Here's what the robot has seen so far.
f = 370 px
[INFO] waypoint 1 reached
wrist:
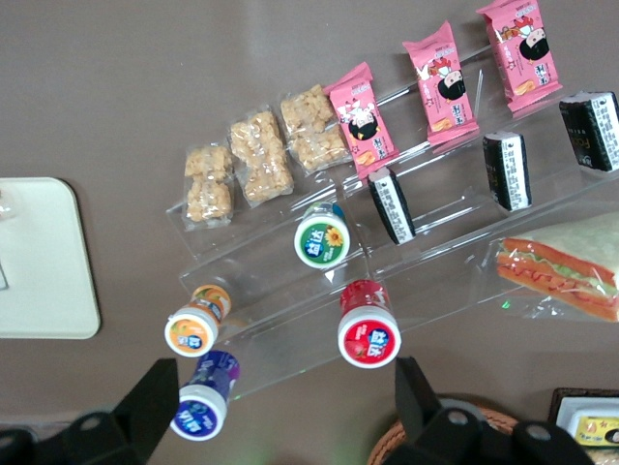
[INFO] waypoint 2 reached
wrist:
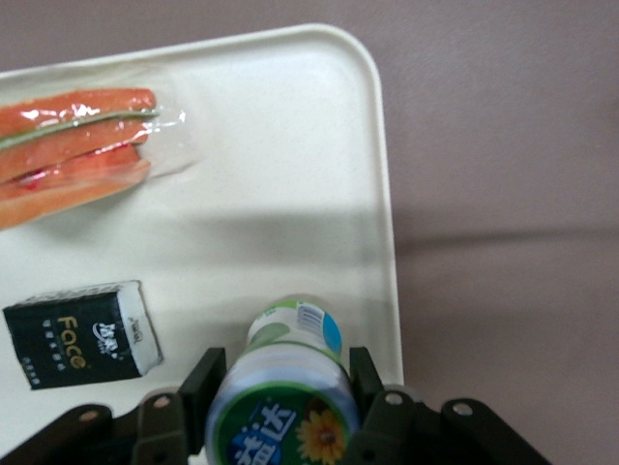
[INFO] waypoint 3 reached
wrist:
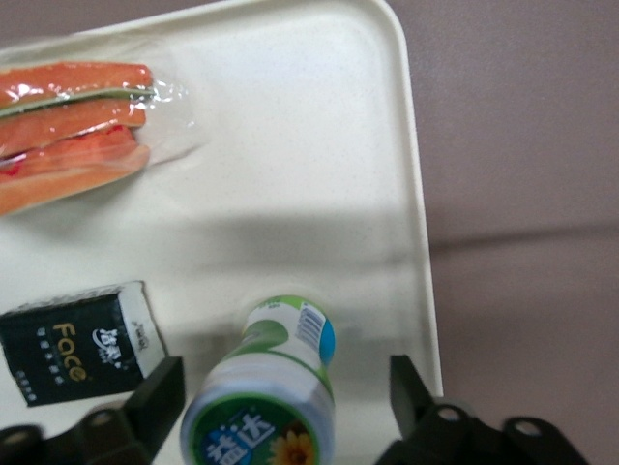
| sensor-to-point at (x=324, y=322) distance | 7.6 inches |
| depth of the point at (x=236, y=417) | 4.8 inches |
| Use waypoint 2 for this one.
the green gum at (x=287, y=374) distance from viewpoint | 4.8 inches |
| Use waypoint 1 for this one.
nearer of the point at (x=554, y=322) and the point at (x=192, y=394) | the point at (x=192, y=394) |
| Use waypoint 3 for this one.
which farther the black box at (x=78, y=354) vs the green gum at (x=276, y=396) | the black box |
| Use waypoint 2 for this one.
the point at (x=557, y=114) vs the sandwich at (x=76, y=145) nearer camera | the sandwich at (x=76, y=145) |
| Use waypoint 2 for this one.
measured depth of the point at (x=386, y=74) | 7.7 inches |
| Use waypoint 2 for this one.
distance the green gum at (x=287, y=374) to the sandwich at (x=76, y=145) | 5.5 inches |
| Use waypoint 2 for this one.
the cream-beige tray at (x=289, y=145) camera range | 8.0 inches |
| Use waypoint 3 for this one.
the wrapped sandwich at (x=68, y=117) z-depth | 5.8 inches |
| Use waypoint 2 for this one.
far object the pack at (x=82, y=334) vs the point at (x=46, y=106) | the pack at (x=82, y=334) |
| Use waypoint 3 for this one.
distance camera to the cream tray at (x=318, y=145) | 7.3 inches |
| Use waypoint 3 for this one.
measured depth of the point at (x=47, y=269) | 8.2 inches |
